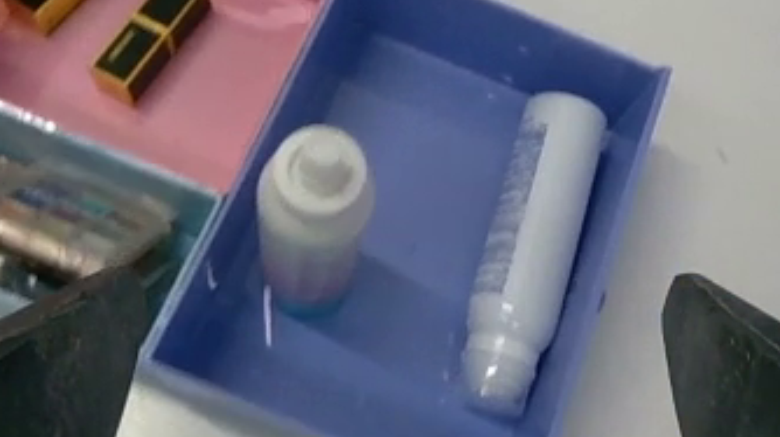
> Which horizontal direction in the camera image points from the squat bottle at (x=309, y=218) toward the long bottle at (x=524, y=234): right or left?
Right.
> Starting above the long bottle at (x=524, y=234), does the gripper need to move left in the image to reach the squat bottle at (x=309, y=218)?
Yes.
